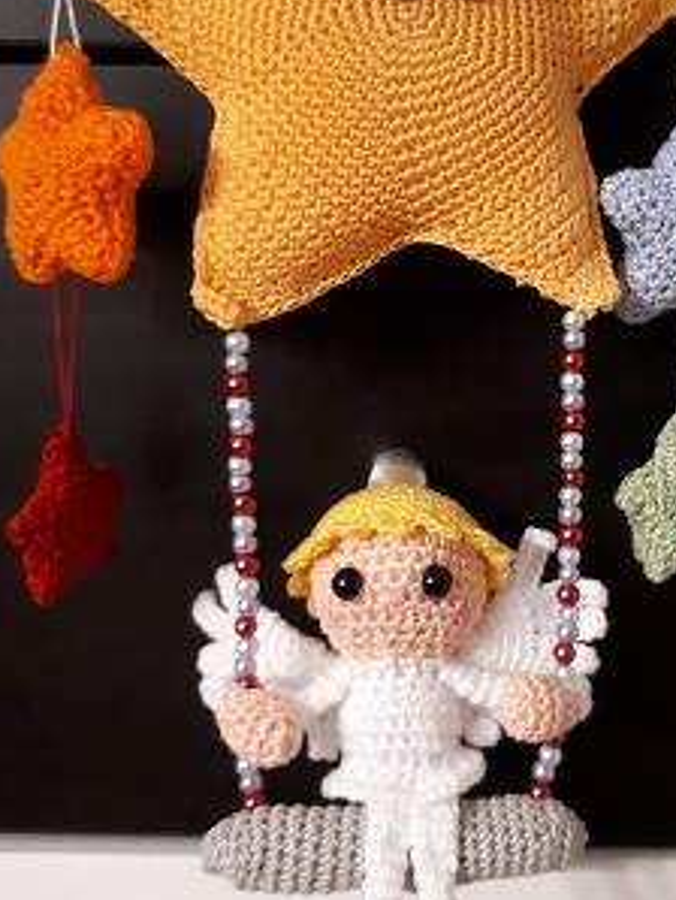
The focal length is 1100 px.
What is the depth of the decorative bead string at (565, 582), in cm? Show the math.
Endpoints: (580, 313), (550, 796)
Real size: about 14.7 cm
Size in the image = sqrt((580 - 550)^2 + (796 - 313)^2) = 484 px
Depth = focal length * real size / size in the image = 1100 * 14.7 / 484 = 33.4 cm
